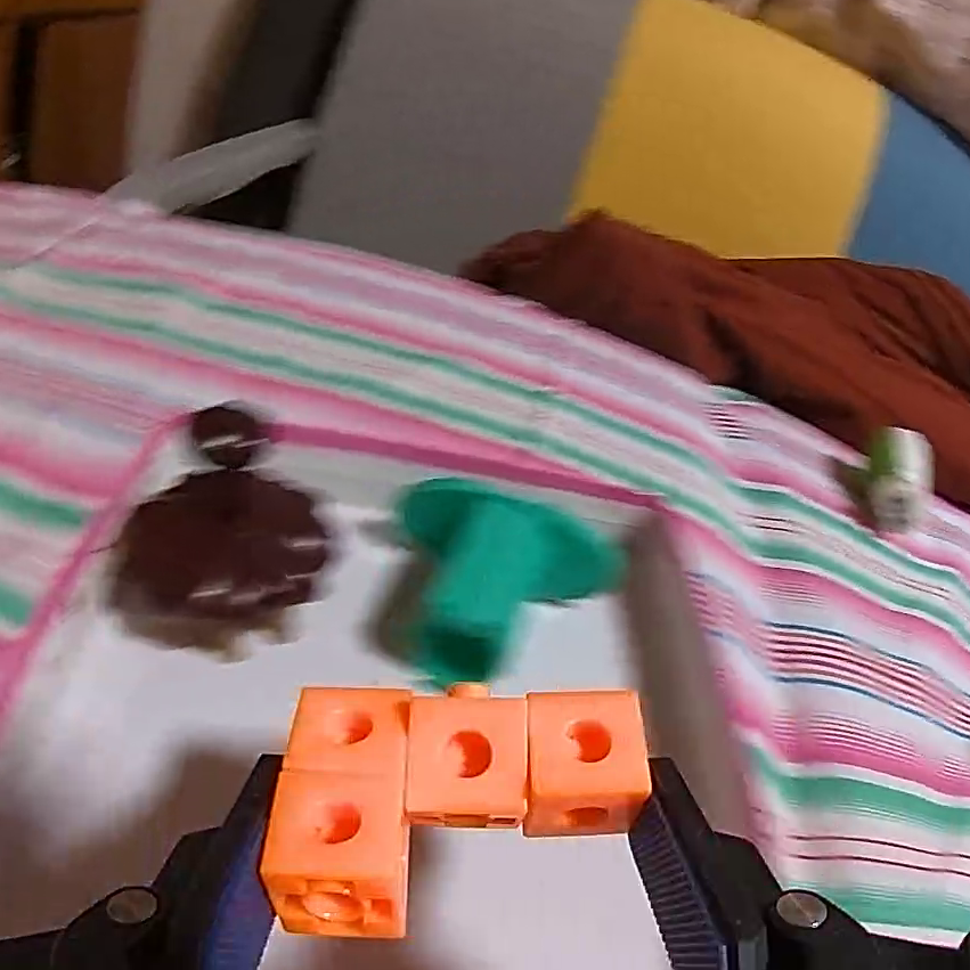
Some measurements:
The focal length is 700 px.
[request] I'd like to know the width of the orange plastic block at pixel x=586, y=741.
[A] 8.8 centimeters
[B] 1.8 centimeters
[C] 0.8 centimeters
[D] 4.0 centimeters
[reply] [B] 1.8 centimeters
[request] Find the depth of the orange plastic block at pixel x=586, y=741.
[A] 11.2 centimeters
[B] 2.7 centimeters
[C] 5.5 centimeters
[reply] [A] 11.2 centimeters
